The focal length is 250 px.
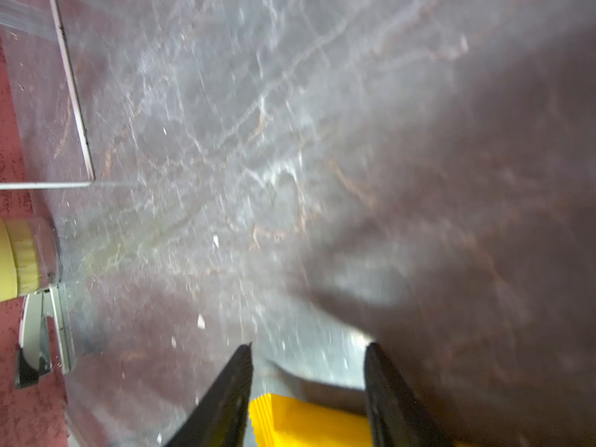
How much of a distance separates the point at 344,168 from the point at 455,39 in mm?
48

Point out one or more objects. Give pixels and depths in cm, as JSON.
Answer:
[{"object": "yellow pack", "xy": [307, 422], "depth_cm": 10.7}]

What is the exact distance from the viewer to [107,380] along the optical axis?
1.058 feet

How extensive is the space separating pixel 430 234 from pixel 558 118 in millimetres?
41

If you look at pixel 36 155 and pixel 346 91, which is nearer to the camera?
pixel 346 91

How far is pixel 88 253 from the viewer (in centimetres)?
30.1

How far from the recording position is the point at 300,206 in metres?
0.110

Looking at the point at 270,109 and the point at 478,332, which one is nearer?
the point at 478,332

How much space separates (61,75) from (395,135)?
0.375 meters

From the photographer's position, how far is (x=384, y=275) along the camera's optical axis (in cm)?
9.1

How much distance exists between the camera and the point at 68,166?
30.7 centimetres

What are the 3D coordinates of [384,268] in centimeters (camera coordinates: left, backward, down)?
(-3.2, -9.1, 1.5)

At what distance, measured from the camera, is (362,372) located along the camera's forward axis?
0.337 ft

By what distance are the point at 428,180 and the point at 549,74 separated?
0.116 feet

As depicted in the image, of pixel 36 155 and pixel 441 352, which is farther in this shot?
pixel 36 155

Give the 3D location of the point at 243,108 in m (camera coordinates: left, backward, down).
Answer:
(0.026, -0.123, -0.053)

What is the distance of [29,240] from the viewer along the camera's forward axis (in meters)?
0.360

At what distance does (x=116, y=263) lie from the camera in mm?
254
